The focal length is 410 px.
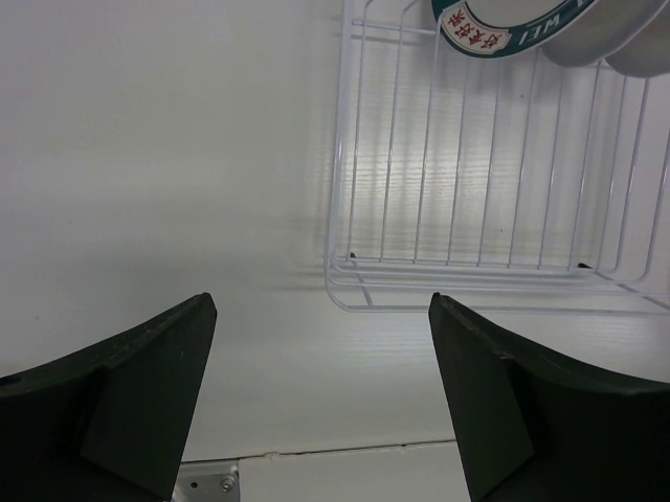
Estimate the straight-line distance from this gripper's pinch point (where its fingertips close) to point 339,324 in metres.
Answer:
0.237

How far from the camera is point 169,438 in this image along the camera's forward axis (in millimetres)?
111

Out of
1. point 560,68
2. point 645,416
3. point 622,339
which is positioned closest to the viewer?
point 645,416

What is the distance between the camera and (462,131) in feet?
1.220

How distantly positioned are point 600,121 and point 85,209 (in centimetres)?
47.3

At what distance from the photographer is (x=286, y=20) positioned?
1.114 ft

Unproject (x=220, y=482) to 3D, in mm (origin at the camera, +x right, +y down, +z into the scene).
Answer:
(-109, 212, 372)

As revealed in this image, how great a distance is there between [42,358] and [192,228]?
0.171 m

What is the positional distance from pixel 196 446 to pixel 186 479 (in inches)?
1.16

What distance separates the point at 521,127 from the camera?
379 millimetres

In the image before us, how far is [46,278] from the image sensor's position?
0.342m

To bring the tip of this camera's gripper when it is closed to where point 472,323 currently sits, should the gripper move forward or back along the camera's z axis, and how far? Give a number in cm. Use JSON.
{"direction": "back", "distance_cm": 4.0}

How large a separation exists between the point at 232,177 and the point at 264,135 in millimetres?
45

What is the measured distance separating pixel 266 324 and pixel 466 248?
19.9 cm

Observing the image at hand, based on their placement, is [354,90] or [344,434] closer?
[354,90]

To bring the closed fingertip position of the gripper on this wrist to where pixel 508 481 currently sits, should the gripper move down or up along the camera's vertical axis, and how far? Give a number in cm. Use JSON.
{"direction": "down", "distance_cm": 2.9}

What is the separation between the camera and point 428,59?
1.179 feet

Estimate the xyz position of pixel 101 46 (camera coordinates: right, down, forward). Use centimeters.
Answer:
(-19.0, -16.4, 32.4)

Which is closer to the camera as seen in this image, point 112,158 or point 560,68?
point 112,158

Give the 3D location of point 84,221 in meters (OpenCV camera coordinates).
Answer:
(-0.213, -0.025, 0.340)

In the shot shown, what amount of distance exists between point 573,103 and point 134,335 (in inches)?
16.61

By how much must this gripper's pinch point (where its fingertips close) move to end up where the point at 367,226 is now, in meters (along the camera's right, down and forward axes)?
(0.033, -0.041, 0.223)

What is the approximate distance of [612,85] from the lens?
38.5cm

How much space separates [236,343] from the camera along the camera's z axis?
0.370 metres

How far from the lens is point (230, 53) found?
1.107ft

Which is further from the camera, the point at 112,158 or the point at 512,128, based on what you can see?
the point at 512,128

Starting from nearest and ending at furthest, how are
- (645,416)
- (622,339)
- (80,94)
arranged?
(645,416) → (80,94) → (622,339)
